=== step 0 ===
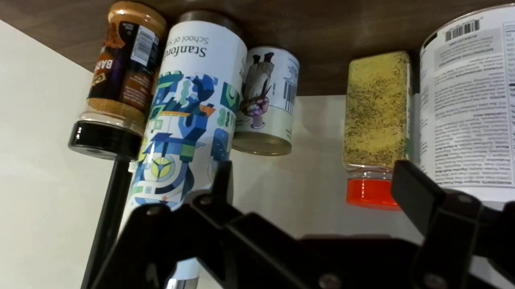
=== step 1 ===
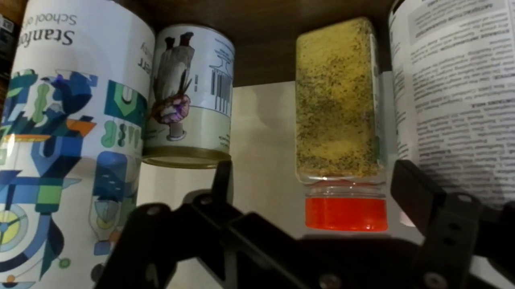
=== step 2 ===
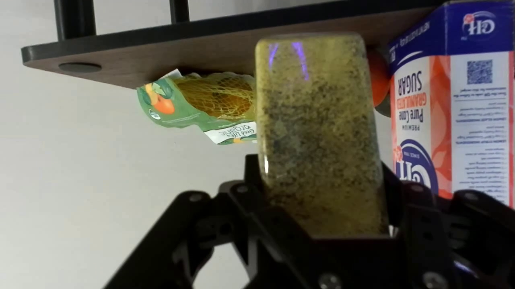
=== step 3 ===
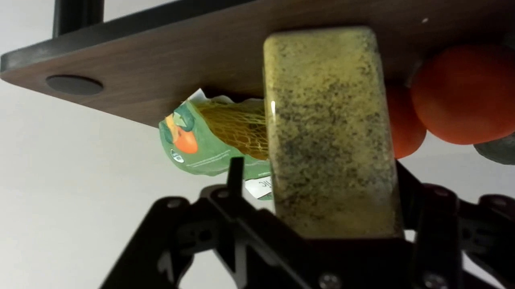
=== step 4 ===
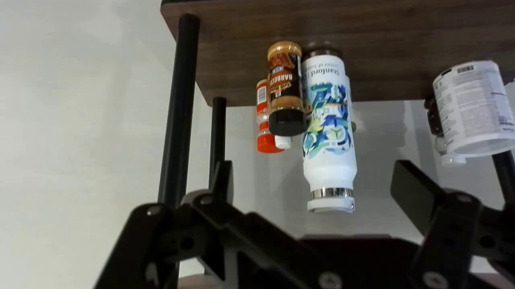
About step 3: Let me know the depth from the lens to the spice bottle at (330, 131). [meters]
0.140
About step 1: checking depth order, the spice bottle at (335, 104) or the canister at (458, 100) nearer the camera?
canister
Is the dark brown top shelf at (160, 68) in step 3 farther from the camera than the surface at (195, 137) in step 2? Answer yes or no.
no
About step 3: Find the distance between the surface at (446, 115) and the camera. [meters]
0.176
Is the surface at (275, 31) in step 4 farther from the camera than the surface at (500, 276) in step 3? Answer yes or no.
yes
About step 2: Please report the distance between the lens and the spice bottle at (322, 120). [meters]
0.137
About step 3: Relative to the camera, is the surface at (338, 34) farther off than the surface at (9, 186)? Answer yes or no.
no
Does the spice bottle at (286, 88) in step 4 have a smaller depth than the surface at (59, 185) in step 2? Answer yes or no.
yes
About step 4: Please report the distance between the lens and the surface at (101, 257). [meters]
0.675
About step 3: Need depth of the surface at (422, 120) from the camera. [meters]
0.194
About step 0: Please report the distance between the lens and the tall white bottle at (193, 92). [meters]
0.239
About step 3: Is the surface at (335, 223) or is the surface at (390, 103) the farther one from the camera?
surface at (390, 103)
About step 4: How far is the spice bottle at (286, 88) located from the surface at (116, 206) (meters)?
0.526
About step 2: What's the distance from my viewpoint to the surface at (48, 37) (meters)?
0.670
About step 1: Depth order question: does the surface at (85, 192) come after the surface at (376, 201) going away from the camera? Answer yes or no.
no
